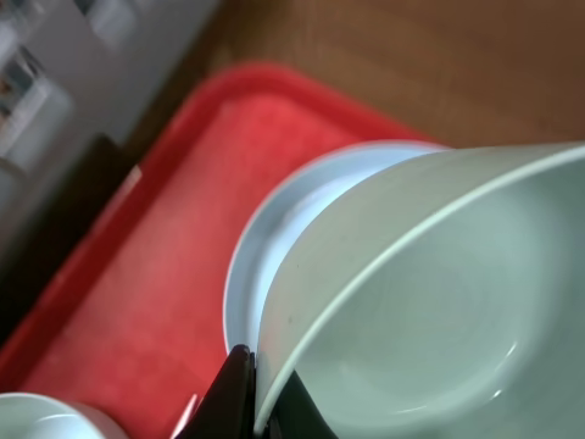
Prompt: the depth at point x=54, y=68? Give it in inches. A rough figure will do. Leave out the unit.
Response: 7

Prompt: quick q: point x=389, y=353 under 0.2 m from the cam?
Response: yes

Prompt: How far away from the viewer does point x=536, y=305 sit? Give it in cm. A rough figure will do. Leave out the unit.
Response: 13

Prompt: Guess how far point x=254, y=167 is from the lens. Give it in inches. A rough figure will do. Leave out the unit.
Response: 10

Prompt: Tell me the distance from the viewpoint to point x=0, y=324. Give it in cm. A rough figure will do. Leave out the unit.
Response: 22

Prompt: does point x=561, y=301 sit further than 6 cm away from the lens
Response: yes

